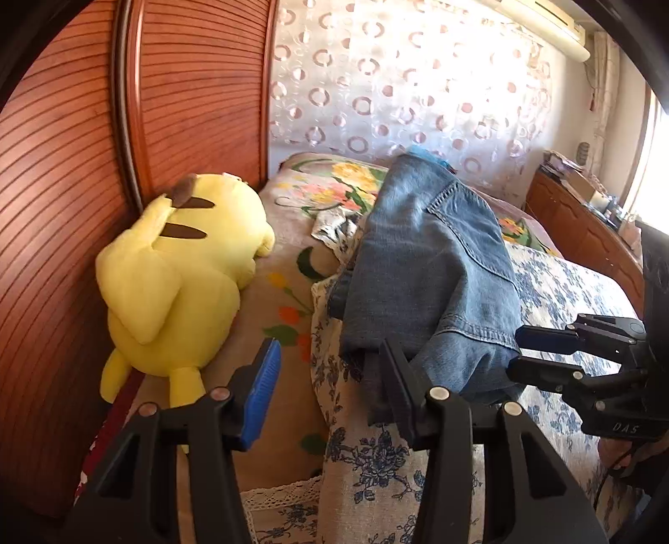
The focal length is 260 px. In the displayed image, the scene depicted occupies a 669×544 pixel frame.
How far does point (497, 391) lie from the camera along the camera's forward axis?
13.8cm

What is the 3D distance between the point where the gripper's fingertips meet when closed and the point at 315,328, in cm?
32.0

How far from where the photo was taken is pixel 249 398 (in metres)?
0.08

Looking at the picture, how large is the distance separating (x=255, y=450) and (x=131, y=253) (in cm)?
33.9

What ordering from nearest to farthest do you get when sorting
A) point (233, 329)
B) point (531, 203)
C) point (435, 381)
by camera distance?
point (435, 381), point (233, 329), point (531, 203)

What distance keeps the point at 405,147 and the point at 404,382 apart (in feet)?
6.57

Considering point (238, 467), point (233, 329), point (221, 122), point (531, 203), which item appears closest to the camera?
point (238, 467)

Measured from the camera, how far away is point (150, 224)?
325 mm

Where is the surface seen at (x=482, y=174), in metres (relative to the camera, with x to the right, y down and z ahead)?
(1.213, -0.844, 1.702)

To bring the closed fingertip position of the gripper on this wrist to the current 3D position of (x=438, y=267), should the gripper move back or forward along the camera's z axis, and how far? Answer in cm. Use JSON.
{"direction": "forward", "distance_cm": 2.6}

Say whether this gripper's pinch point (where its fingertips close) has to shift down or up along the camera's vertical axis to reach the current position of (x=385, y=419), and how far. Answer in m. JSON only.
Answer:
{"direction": "down", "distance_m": 0.035}

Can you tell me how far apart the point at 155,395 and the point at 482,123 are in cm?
228.4

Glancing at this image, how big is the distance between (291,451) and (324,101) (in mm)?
1975

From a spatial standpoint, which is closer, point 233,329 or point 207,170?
point 233,329

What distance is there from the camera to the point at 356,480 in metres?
0.12

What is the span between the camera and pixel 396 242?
0.19m

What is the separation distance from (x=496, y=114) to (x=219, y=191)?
2.04 m

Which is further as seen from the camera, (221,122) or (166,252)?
(221,122)

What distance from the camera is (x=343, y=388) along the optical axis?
0.16 metres

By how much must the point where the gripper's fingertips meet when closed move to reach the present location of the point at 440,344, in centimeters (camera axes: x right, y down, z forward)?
(5.5, -0.1, -1.0)

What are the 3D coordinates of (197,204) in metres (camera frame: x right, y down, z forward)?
(-0.234, -0.129, 0.389)

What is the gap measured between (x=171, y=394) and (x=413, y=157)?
0.45m

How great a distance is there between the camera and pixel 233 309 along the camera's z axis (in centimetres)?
40.2

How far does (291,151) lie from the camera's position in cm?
184.3

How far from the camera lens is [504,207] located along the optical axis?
115.4 centimetres

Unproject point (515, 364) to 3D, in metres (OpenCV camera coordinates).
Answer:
(0.111, 0.052, 0.121)

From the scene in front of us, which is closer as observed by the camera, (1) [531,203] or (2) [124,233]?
(2) [124,233]
